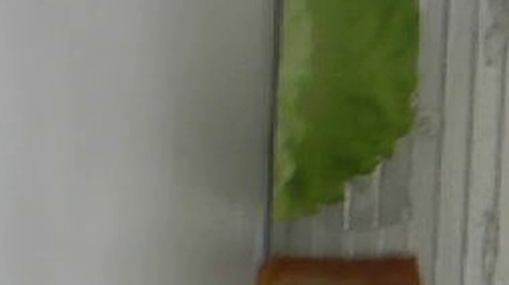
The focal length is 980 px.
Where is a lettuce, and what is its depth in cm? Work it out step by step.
Pixel: (352, 12)
Edges: (281, 39), (417, 46)
Span in pixels = sqrt((417 - 281)^2 + (46 - 39)^2) = 136 px
Physical span ≈ 5.1 cm
Depth = focal length * physical span / span in pixels = 980 * 5.1 / 136 = 36.8 cm
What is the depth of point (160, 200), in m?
0.365
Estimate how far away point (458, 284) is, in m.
0.368
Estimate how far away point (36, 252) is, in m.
0.364
